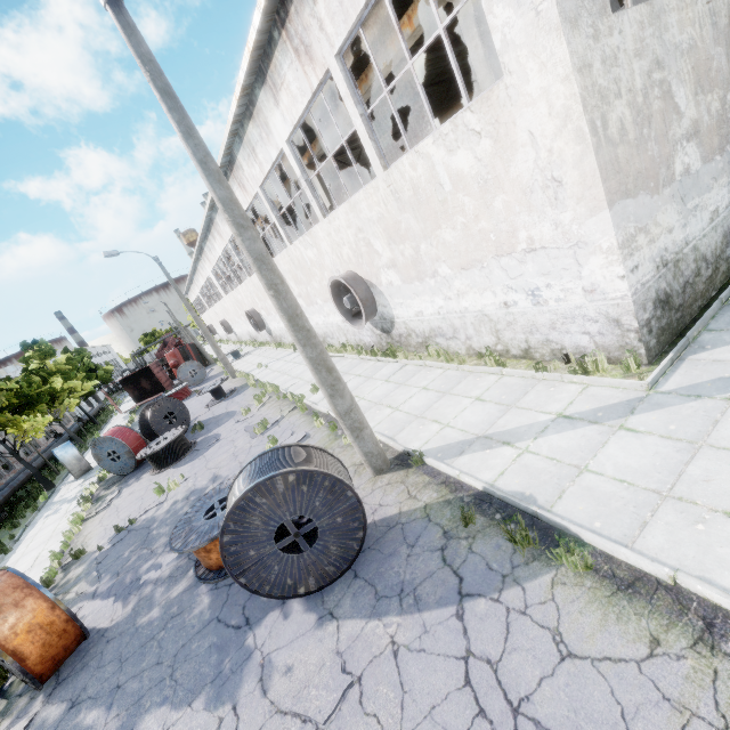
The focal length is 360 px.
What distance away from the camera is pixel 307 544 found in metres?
5.36

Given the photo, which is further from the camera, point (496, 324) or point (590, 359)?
point (496, 324)

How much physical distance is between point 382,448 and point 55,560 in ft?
35.2

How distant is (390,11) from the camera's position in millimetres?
6859

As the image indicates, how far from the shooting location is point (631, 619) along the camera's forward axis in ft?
11.5

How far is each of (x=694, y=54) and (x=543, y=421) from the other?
7136 millimetres

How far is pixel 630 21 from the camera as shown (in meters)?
5.62

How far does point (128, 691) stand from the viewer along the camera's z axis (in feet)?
18.3

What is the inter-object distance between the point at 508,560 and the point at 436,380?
19.3 feet

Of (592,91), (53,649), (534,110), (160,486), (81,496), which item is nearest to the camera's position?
(592,91)

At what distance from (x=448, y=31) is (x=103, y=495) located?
73.9 ft

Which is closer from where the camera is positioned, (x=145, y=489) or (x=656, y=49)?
(x=656, y=49)

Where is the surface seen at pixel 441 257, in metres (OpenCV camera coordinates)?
(1.93, -2.70, 9.15)

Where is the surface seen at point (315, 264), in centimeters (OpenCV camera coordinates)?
(-208, -423, 1531)

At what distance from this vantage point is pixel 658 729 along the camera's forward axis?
2.84m

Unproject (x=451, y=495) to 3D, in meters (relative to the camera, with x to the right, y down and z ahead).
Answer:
(1.42, 2.16, 6.04)

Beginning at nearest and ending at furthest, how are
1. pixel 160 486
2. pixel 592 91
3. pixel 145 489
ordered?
1. pixel 592 91
2. pixel 160 486
3. pixel 145 489

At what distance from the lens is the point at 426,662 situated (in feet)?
13.2

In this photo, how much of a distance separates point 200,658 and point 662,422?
772cm

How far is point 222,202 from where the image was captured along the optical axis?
5.83 meters

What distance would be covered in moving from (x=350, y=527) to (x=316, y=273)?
1225 centimetres

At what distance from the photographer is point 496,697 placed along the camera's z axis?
3467 millimetres

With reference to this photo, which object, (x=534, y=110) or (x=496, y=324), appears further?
(x=496, y=324)
